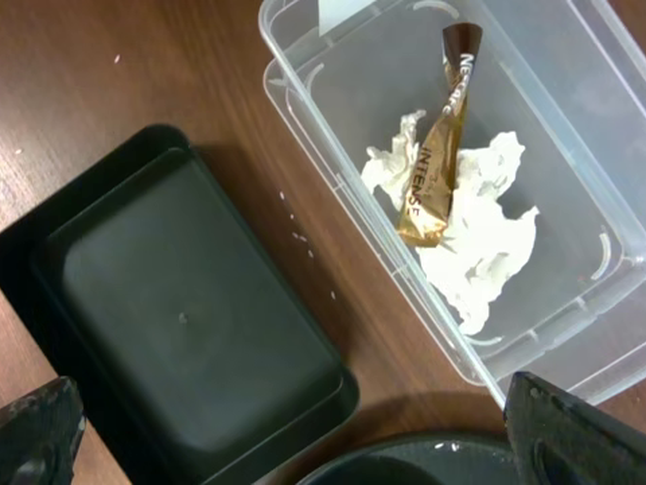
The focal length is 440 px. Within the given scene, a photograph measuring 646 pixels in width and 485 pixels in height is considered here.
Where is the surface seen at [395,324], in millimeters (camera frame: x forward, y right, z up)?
(370, 60, -68)

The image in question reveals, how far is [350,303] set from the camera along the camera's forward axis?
0.37 meters

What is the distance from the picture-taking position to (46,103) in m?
0.37

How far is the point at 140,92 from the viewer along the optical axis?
368 millimetres

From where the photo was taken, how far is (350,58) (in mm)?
372

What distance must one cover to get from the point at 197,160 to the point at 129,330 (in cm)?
15.5

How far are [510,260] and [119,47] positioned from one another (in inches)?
14.69

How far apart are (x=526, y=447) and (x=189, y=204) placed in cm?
32.3

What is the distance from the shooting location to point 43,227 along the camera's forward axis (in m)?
0.35

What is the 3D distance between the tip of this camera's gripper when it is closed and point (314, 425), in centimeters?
29.0

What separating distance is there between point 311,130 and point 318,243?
0.314 ft

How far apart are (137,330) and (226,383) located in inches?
3.45

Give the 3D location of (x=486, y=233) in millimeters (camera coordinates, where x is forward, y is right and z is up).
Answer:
(345, 126, 7)

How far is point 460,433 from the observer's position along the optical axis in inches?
14.44

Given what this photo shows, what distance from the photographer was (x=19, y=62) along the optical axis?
1.200ft

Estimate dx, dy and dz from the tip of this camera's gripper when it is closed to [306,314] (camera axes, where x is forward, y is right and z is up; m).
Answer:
(0.269, -0.008, -0.026)

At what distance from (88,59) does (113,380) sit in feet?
0.91

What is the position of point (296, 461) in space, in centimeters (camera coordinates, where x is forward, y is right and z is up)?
(36.3, -2.2, -18.3)

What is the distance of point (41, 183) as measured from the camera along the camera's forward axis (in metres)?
0.36

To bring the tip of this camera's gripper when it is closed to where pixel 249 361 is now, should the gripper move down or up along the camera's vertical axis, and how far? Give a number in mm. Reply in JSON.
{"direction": "down", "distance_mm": 66}

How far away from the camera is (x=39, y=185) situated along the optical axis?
1.193 ft

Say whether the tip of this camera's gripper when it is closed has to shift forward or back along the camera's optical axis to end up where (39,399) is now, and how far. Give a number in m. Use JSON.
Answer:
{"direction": "back", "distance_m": 0.017}
